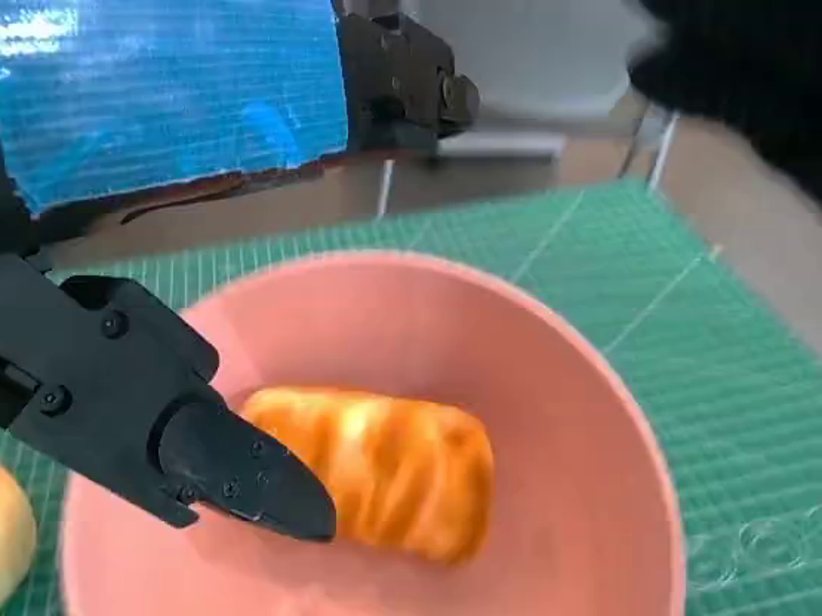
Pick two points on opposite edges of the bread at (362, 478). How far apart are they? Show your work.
Real span ≈ 5.7 cm
Edges: (352, 538), (378, 395)
Span in pixels = √((378 - 352)² + (538 - 395)²) = 145 px
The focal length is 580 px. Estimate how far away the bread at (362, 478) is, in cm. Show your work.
Depth = focal length × real span / span in pixels = 580 × 5.7 / 145 = 22.8 cm
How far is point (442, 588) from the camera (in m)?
0.236
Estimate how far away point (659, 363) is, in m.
0.331
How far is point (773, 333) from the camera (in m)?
0.341
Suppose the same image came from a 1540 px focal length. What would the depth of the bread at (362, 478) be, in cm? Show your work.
Depth = focal length × real span / span in pixels = 1540 × 5.7 / 145 = 60.5 cm
